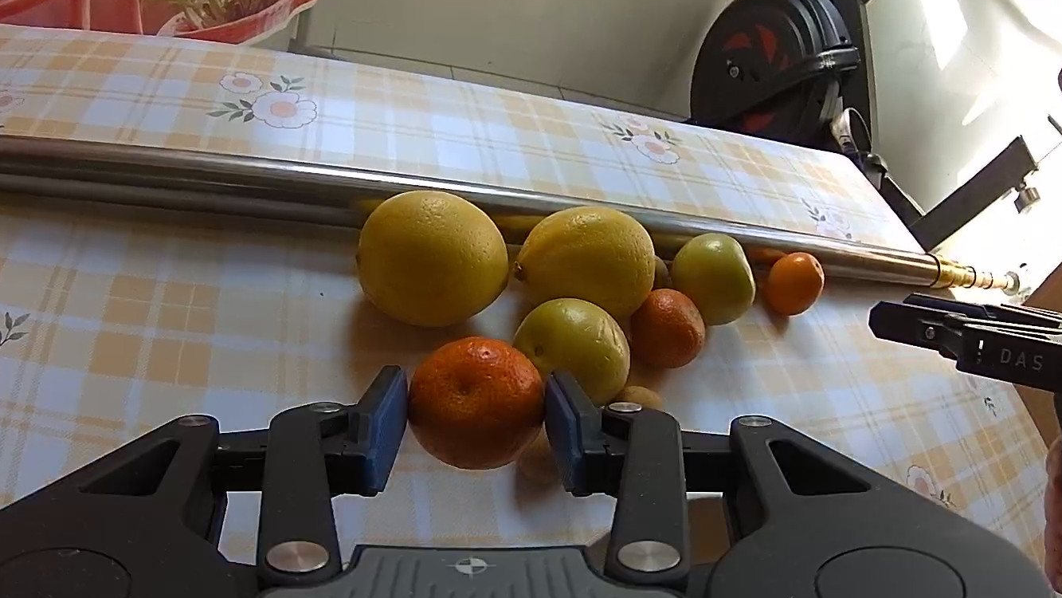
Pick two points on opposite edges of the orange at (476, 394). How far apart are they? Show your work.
Real span ≈ 3.0 cm
Opposite edges: (476, 336), (476, 469)
Apparent span = 469 − 336 = 133 px
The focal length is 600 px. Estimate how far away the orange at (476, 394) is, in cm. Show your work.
Distance from the camera = focal length × real span / apparent span = 600 × 3.0 / 133 = 13.5 cm
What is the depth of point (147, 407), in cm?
18.5
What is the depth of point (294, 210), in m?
0.258
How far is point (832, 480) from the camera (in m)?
0.072
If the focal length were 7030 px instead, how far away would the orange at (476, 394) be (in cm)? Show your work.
Distance from the camera = focal length × real span / apparent span = 7030 × 3.0 / 133 = 158.6 cm
